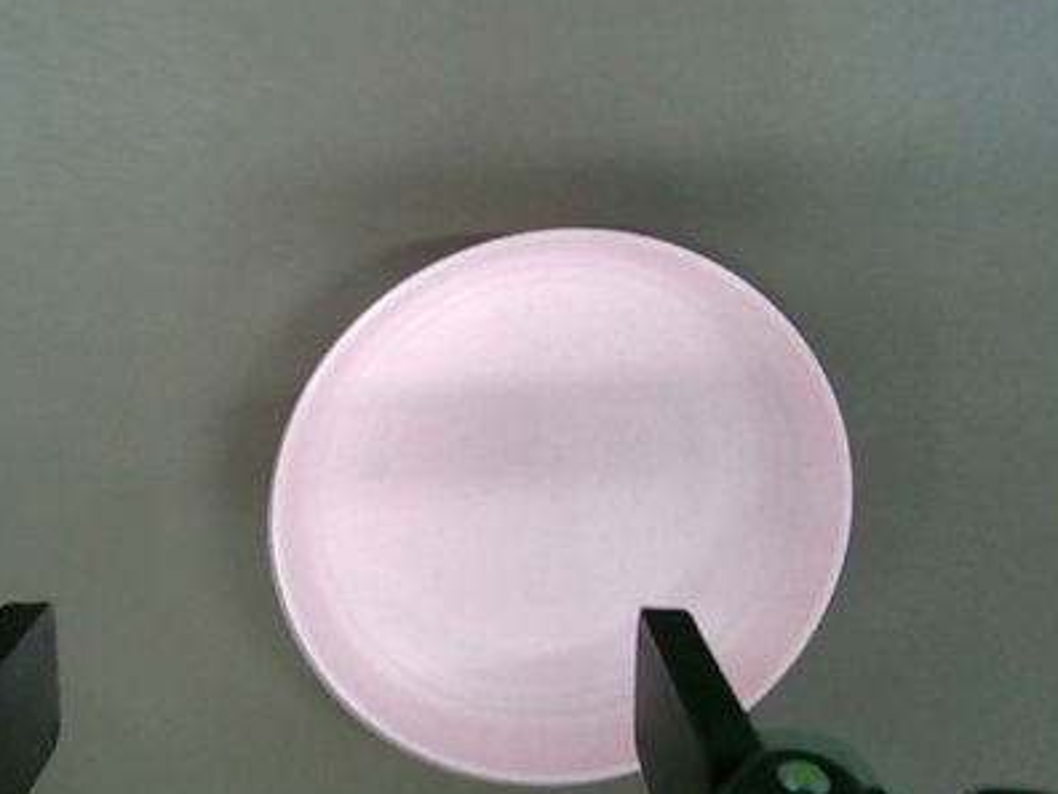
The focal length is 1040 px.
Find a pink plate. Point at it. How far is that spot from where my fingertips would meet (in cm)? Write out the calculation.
Where the fingertips would meet: pixel (344, 673), depth ≈ 16.4 cm
Pink plate: pixel (575, 429), depth ≈ 37.3 cm
Forward = object depth - fingertip depth = 37.3 - 16.4 = 20.9 cm
Right of the fingertips ≈ 7.0 cm
Down from the fingertips ≈ -0.9 cm
Straight-line distance = sqrt(forward^2 + right^2 + down^2) = sqrt(20.9^2 + 7.0^2 + (-0.9)^2) = 22.1 cm
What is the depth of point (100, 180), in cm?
34.8
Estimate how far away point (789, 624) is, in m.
0.366
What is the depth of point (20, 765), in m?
0.140
